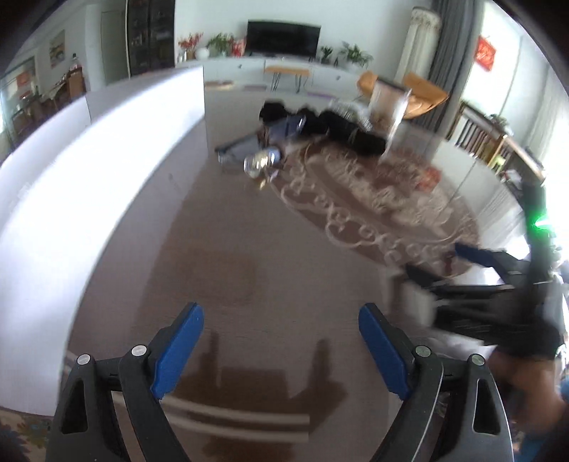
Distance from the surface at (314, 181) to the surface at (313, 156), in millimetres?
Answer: Approx. 60 mm
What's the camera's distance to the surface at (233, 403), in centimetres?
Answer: Approx. 11.6 cm
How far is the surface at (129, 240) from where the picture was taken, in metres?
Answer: Approx. 0.179 m
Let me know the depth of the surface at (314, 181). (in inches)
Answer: Approx. 10.1 in
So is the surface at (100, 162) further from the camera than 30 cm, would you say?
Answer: No
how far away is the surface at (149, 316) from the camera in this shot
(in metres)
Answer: Approx. 0.142 m
